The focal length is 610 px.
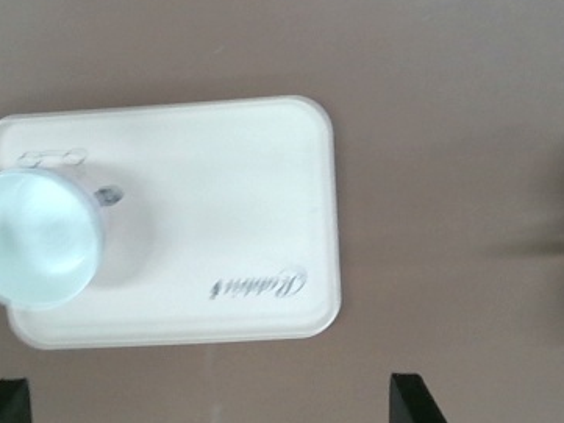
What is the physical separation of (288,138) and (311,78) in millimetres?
54

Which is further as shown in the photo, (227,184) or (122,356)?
(122,356)

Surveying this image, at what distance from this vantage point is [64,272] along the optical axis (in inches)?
21.07

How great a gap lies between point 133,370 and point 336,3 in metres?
0.39

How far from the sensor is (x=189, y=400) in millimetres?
598

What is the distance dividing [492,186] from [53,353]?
435 millimetres

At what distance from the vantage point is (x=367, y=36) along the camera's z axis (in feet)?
1.62

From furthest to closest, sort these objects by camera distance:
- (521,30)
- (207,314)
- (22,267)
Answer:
(207,314) → (22,267) → (521,30)

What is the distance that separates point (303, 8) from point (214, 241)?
217 millimetres

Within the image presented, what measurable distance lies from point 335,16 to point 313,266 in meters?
0.22

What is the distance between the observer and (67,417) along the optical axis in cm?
60.5

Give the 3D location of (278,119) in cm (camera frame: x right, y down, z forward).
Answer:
(-0.3, -7.9, 51.1)

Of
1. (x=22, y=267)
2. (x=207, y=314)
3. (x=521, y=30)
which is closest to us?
(x=521, y=30)

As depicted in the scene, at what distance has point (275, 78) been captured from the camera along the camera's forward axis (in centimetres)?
50.3

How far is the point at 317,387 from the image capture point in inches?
23.33

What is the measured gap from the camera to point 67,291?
512 mm

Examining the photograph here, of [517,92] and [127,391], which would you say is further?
[127,391]

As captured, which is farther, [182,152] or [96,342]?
[96,342]

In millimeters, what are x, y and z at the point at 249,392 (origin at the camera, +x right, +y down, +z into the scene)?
(-32, 172, 595)

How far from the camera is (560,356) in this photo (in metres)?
0.58

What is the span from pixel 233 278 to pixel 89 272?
0.422 ft

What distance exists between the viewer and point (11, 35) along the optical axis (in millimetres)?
492

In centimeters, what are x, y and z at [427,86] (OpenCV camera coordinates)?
(12.1, -10.5, 50.5)
